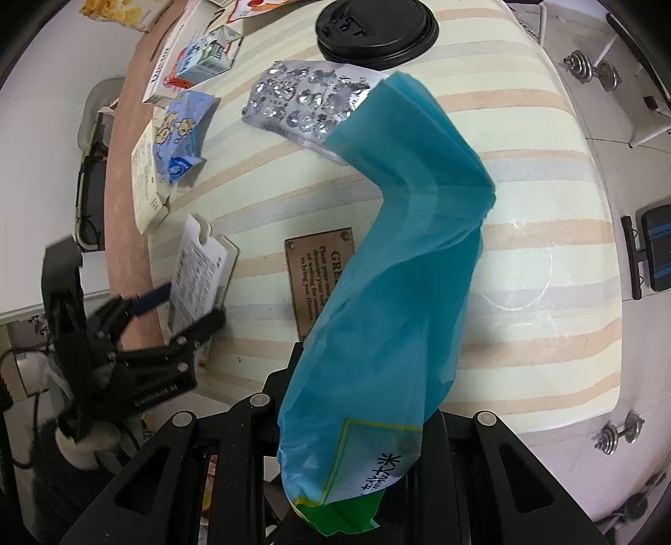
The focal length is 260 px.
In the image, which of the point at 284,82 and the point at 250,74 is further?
the point at 250,74

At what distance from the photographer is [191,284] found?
21.6cm

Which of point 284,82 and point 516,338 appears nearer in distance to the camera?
point 516,338

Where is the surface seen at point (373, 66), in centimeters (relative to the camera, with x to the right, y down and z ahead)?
(2.5, -13.3, 11.5)

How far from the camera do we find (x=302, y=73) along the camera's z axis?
0.129 metres

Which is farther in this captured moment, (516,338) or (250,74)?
(250,74)

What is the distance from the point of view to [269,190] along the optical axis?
166 mm

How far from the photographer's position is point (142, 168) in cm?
21.3

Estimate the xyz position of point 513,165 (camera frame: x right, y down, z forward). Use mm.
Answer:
(94, -61, 98)

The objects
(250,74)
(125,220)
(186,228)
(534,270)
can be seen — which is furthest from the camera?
(125,220)

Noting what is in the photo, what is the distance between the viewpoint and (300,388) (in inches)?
2.37

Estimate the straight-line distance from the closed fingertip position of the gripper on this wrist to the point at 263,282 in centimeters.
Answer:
7.9

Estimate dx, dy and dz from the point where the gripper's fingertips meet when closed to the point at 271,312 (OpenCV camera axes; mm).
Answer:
(-44, -16, 50)

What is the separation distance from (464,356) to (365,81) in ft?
0.546

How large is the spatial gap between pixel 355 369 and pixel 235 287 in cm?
15.8

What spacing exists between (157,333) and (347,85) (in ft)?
1.139

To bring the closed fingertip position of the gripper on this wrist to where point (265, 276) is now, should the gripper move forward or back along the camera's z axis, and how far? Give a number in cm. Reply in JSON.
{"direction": "forward", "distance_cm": 4.8}

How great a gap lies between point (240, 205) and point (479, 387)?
20.3 cm

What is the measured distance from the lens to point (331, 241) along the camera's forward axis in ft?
0.493

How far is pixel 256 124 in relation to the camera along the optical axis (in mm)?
158

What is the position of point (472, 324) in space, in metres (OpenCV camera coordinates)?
(0.076, 0.022, 0.123)

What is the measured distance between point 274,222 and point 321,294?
0.192 ft

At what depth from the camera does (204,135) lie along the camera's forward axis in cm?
19.0

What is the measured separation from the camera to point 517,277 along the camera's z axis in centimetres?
10.8

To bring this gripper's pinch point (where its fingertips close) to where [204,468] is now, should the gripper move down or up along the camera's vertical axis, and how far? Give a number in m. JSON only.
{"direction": "down", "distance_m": 0.020}

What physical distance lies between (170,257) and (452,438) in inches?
11.01

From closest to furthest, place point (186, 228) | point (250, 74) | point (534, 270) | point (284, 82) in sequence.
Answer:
1. point (534, 270)
2. point (284, 82)
3. point (250, 74)
4. point (186, 228)
